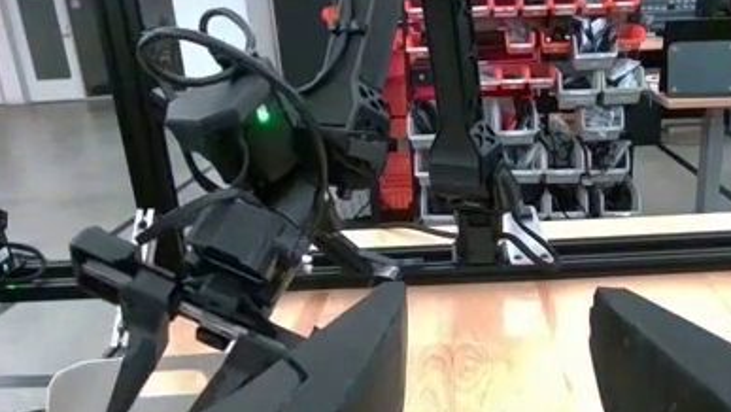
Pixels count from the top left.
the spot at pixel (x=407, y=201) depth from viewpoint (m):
2.687
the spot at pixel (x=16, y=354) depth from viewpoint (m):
2.434
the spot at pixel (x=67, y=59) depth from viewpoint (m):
5.351
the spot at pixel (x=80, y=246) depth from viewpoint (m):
0.377
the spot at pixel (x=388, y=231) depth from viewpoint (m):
0.836
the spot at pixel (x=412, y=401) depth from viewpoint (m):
0.497
